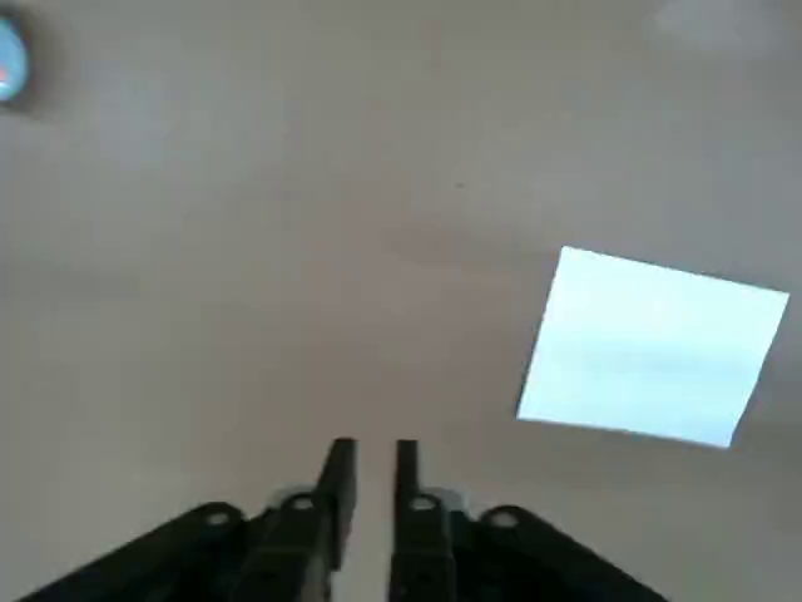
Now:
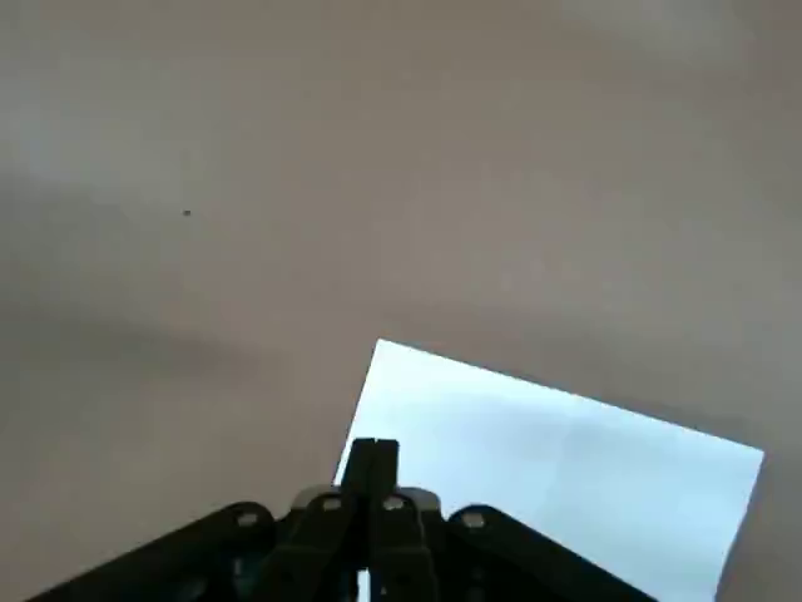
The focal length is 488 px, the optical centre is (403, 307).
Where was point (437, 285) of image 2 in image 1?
[594, 215]
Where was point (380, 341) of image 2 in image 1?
[564, 248]
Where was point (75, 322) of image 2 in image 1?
[402, 254]
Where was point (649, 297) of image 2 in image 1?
[718, 210]
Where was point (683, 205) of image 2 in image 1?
[739, 151]
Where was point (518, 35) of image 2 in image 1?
[639, 60]
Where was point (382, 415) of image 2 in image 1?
[564, 292]
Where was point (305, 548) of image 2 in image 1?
on the gripper
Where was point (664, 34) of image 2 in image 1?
[730, 44]
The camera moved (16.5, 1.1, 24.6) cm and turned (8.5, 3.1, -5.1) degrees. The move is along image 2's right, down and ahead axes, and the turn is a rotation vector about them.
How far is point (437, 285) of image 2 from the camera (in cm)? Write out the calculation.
Same point in image 1: (594, 215)
Lens distortion: small
Without the rotation = (594, 215) rotated by (-8.5, -3.1, 5.1) degrees = (566, 305)
Shift in x = 566 - 437 = 129 px
Pixels from centre = 566 - 403 = 163 px
Depth = (focal length * move right - pixels from centre * move ahead) / shift = (488 * 16.5 - 163 * 24.6) / 129 = (8052 - 4009.8) / 129 = 4042.2 / 129 = 31.3 cm
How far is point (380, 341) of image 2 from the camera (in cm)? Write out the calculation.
Same point in image 1: (564, 248)
Lens distortion: small
Without the rotation = (564, 248) rotated by (-8.5, -3.1, 5.1) degrees = (536, 334)
Shift in x = 536 - 380 = 156 px
Pixels from centre = 536 - 403 = 133 px
Depth = (focal length * move right - pixels from centre * move ahead) / shift = (488 * 16.5 - 133 * 24.6) / 156 = (8052 - 3271.8) / 156 = 4780.2 / 156 = 30.6 cm
